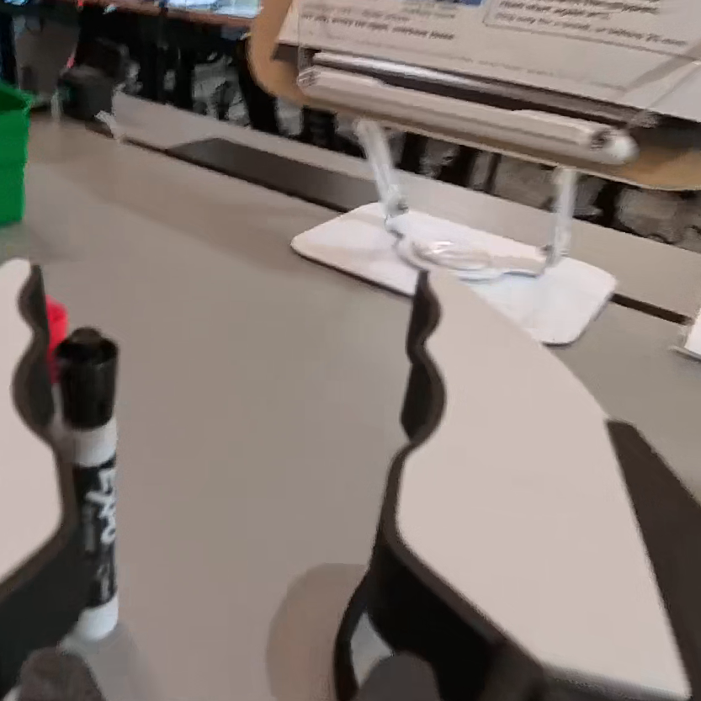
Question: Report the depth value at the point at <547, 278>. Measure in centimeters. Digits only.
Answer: 56.9

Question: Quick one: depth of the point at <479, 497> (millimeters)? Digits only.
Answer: 84

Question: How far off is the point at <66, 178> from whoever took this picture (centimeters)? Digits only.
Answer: 61.6

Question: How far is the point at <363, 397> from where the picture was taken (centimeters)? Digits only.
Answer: 39.3

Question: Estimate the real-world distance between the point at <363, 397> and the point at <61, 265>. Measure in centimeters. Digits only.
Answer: 24.6

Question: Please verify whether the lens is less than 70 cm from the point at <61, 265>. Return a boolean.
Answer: true

